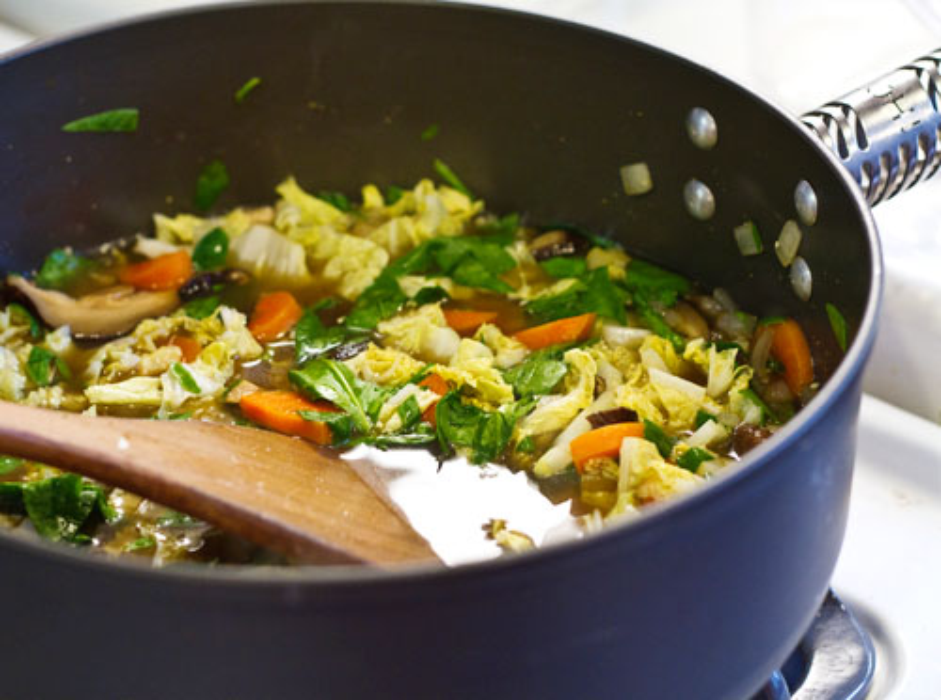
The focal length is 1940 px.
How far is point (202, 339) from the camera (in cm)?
60.1
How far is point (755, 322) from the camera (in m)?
0.601
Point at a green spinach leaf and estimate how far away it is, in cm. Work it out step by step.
Pixel: (337, 388)
Edges: (292, 369), (371, 411)
Apparent size = sqrt((371 - 292)^2 + (411 - 369)^2) = 89 px
Actual size ≈ 2.6 cm
Distance = focal length * actual size / apparent size = 1940 * 2.6 / 89 = 56.7 cm
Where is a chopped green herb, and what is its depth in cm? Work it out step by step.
Pixel: (435, 260)
Edges: (347, 317), (507, 241)
Apparent size = sqrt((507 - 347)^2 + (317 - 241)^2) = 177 px
Actual size ≈ 5.7 cm
Distance = focal length * actual size / apparent size = 1940 * 5.7 / 177 = 62.5 cm
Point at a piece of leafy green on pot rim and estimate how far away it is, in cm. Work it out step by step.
Pixel: (106, 121)
Edges: (63, 127), (140, 117)
Apparent size = sqrt((140 - 63)^2 + (127 - 117)^2) = 78 px
Actual size ≈ 2.5 cm
Distance = focal length * actual size / apparent size = 1940 * 2.5 / 78 = 62.2 cm
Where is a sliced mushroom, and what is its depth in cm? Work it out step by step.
Pixel: (96, 307)
Edges: (8, 283), (175, 307)
Apparent size = sqrt((175 - 8)^2 + (307 - 283)^2) = 169 px
Actual size ≈ 5.4 cm
Distance = focal length * actual size / apparent size = 1940 * 5.4 / 169 = 62.0 cm
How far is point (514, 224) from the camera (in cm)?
65.3
